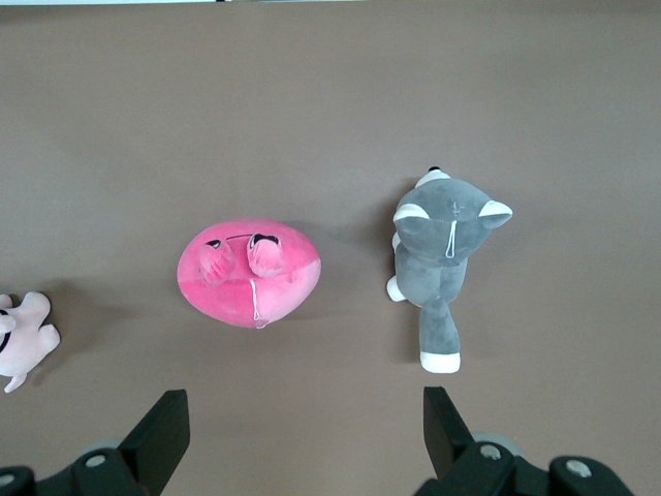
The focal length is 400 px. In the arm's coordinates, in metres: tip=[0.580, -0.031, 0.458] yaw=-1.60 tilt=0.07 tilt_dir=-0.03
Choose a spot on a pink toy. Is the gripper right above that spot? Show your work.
Pink toy: pixel (246, 271)
Going straight down, the gripper lands at: (323, 274)
Offset right in the picture ≈ -0.088 m
Offset up in the picture ≈ 0.022 m
Picture right, in the arm's axes = (cos(yaw), sin(yaw)) = (cos(-1.60), sin(-1.60)) = (-0.029, -1.000)
Picture up, in the arm's axes = (-sin(yaw), cos(yaw)) = (1.000, -0.029)
Move = offset right × picture right + offset up × picture up = -0.088 × (-0.029, -1.000) + 0.022 × (1.000, -0.029) = (0.025, 0.087) m
New position = tip + move = (0.580, -0.031) + (0.025, 0.087) = (0.605, 0.056) m
Length of the move = √(0.025² + 0.087²) = 0.091 m
Lined up (within 0.02 m)? 0.091 ≥ 0.02, so no
